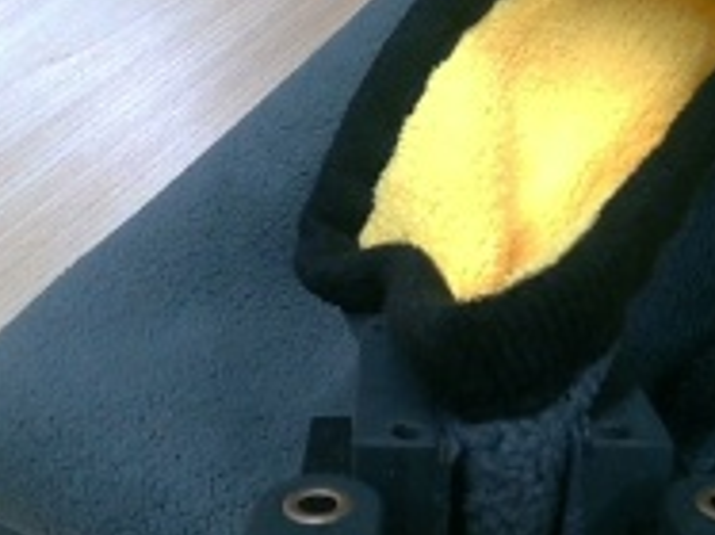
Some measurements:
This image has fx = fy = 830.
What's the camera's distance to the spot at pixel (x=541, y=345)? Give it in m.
Around 0.082m
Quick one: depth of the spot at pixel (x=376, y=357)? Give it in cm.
Around 9.0cm
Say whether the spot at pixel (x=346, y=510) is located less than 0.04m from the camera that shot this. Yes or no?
No
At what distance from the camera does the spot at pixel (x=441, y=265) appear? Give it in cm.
Around 9.9cm
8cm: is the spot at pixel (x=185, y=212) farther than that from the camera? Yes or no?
Yes
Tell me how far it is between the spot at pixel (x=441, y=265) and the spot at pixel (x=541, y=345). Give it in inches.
Around 0.8in
